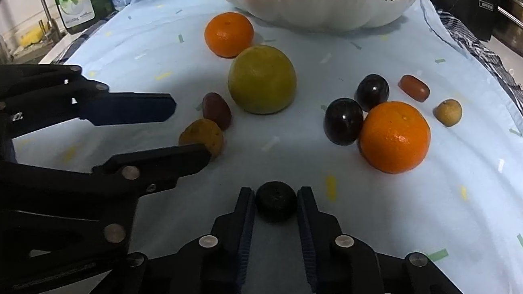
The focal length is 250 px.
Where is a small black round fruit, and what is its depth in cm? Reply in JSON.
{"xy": [276, 201], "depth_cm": 11.7}
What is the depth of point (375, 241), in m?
0.11
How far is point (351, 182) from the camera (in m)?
0.14
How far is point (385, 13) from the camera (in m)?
0.22
